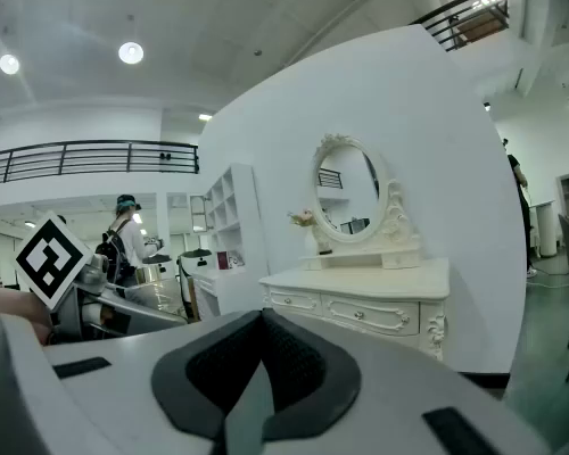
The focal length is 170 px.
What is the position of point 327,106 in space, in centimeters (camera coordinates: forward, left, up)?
(107.0, -32.2, 85.4)

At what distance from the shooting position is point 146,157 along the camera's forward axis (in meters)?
2.942

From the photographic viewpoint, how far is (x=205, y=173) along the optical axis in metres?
2.987

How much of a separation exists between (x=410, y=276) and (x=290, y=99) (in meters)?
1.559

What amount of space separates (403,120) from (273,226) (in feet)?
4.289

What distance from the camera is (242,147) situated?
198.6cm

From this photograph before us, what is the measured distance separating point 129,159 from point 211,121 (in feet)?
6.601

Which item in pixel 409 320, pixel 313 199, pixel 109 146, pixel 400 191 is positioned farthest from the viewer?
pixel 109 146

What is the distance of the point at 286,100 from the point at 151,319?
5.795 feet

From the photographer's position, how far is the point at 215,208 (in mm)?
2149

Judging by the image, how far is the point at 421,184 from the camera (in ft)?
2.415

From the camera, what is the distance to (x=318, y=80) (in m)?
1.081

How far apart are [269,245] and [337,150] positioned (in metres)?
1.091

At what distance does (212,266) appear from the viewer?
2.651m

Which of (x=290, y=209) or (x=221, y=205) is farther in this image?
(x=221, y=205)

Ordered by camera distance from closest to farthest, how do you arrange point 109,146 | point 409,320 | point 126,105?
point 409,320 → point 109,146 → point 126,105

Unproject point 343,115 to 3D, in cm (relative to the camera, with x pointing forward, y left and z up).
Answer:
(99.5, -39.8, 72.6)

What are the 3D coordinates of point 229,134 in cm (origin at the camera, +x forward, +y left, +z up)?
(226.2, 78.9, 137.6)

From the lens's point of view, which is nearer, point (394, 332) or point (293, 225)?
point (394, 332)

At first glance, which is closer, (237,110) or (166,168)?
(237,110)

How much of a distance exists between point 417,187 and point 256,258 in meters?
1.437

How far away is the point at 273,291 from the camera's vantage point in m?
0.962

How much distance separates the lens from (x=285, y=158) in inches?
57.54
